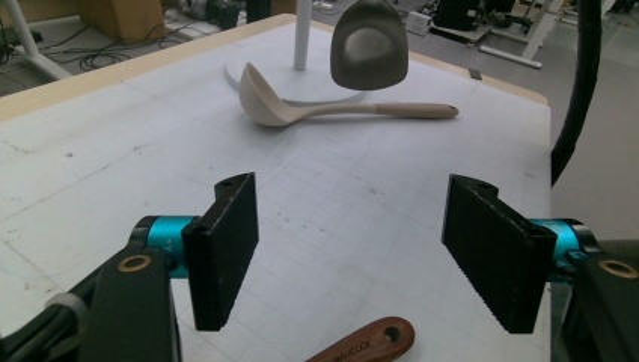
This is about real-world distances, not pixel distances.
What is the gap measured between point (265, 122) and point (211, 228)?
288 mm

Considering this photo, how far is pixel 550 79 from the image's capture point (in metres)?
2.50

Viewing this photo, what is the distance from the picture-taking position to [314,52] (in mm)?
537

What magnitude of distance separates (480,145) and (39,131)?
1.584ft

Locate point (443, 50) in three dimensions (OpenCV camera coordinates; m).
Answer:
(1.012, -1.063, 2.656)

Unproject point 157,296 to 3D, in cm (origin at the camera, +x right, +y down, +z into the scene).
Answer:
(-2.7, 1.9, 5.5)

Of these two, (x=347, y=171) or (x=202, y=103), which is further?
(x=202, y=103)

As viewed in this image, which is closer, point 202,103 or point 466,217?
point 466,217

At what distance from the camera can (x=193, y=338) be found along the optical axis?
0.20 metres

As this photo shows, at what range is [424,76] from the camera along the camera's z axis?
1.816 ft

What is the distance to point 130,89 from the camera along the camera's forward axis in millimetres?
396

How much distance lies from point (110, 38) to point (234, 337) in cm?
237.1

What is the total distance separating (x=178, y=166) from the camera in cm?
30.7

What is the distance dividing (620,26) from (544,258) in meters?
4.53

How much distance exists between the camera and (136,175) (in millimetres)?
291

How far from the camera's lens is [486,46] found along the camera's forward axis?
9.325 feet

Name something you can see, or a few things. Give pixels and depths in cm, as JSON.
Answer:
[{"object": "beige spoon", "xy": [302, 110], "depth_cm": 39.0}, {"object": "brown wooden spoon", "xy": [362, 341], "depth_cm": 19.8}]

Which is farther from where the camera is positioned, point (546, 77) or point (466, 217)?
point (546, 77)
